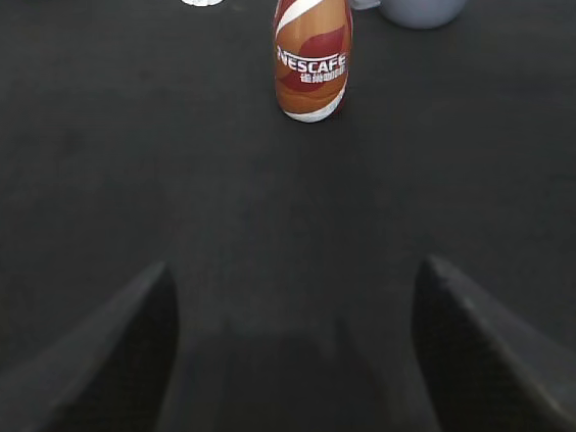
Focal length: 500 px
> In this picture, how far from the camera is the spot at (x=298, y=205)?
In this image, the depth of the spot at (x=298, y=205) is roughly 32.4 cm.
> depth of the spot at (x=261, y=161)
The depth at the spot at (x=261, y=161) is 34.6 cm.
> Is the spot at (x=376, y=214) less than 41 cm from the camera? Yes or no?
Yes
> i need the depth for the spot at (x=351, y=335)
The camera is separated from the spot at (x=351, y=335) by 27.5 cm.
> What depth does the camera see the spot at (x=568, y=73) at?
The distance from the camera to the spot at (x=568, y=73) is 38.8 cm.
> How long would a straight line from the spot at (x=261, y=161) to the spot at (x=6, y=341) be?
The direct distance between the spot at (x=261, y=161) and the spot at (x=6, y=341) works out to 18.2 cm.
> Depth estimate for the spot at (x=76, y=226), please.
The spot at (x=76, y=226) is at a depth of 32.0 cm.
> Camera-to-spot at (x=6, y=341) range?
Measured from the camera, the spot at (x=6, y=341) is 28.0 cm away.
